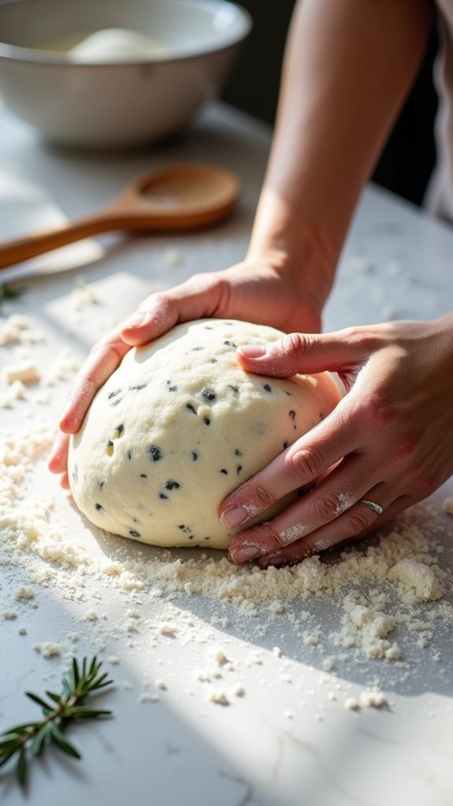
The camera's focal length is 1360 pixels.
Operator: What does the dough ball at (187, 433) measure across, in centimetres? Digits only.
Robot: 15.5
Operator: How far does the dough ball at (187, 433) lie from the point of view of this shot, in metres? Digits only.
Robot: 0.747
